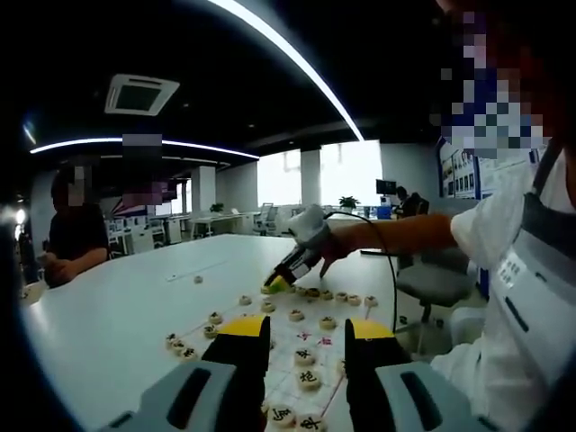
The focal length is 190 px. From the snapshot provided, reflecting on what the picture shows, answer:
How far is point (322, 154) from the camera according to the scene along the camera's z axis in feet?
15.807

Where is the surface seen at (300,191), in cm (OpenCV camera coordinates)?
(-2.6, -111.2, 527.2)

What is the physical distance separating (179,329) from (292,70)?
2917 millimetres

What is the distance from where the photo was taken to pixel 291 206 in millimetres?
5260

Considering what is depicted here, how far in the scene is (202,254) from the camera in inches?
30.33

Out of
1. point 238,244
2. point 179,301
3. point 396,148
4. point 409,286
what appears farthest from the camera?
point 396,148

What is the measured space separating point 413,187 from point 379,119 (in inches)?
69.22

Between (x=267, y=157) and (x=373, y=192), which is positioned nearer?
(x=373, y=192)

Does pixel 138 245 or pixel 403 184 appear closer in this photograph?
pixel 138 245

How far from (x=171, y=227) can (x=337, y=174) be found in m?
4.858

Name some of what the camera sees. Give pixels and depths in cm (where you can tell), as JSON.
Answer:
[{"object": "white chessboard", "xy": [286, 335], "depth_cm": 26.5}, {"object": "white table", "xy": [135, 297]}, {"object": "office chair", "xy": [436, 279]}]

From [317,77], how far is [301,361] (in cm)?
262.9

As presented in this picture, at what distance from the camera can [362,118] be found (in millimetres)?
3329

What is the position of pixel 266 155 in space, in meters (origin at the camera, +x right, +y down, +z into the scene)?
(-1.106, -2.440, 5.729)

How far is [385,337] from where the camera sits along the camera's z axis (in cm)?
7.7

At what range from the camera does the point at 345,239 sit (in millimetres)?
412

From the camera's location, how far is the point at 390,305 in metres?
0.324

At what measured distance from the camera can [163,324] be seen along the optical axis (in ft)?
0.828
